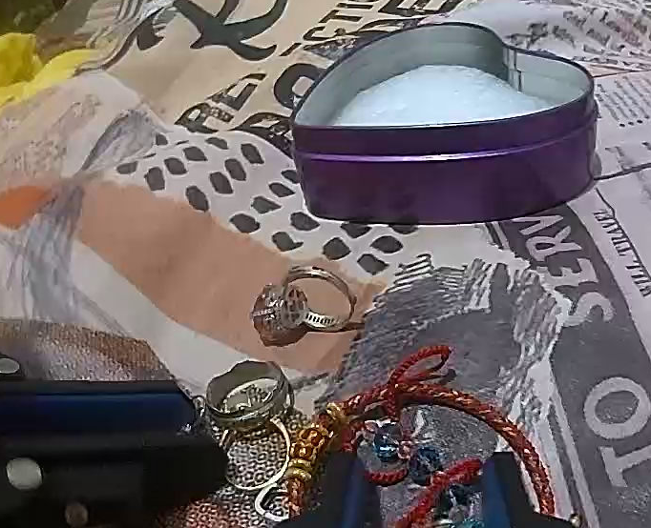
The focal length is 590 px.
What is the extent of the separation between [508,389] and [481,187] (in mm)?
67

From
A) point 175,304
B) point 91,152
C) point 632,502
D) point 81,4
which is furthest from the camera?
point 81,4

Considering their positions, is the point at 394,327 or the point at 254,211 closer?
the point at 394,327

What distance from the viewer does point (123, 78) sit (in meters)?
0.27

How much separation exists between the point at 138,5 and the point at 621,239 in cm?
103.6

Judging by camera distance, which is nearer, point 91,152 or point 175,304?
point 175,304

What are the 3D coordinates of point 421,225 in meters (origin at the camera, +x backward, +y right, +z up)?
(-0.185, 0.030, 0.012)

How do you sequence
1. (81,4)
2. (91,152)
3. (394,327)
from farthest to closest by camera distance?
(81,4), (91,152), (394,327)

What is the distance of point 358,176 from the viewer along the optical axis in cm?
18.2

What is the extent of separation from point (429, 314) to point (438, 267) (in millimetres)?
19

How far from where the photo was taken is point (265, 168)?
0.734 feet

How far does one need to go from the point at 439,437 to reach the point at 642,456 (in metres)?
0.05

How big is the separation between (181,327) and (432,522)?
0.09 meters

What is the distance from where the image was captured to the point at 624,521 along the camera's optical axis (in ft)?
0.33

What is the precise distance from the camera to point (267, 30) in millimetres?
317

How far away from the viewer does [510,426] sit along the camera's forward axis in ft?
0.41

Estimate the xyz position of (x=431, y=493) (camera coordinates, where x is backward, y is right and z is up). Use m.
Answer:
(-0.116, 0.022, -0.048)

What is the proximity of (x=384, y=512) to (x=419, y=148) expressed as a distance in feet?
0.34

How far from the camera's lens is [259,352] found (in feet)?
0.52

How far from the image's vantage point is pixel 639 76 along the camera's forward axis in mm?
231

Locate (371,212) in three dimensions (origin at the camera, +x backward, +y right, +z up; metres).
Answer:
(-0.189, 0.015, 0.017)

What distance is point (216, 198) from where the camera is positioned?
0.21m

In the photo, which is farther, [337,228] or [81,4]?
[81,4]
